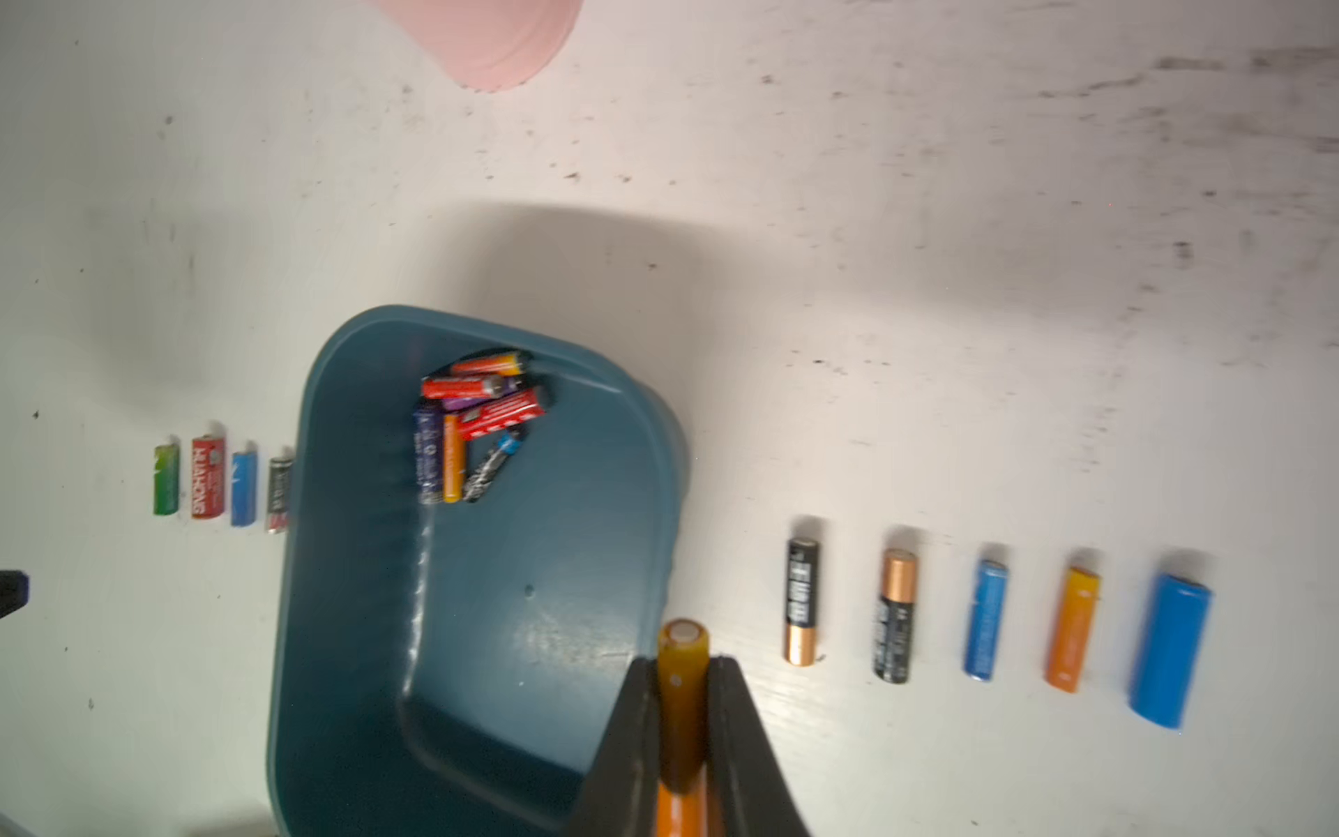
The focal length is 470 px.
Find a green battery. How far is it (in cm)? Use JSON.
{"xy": [169, 451], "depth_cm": 30.2}
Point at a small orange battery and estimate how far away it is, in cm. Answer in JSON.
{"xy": [1081, 582], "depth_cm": 17.4}
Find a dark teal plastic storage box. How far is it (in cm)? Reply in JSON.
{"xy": [467, 623], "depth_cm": 25.1}
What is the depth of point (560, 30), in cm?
21.6
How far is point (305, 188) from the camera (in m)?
0.264
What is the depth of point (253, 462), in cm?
28.5
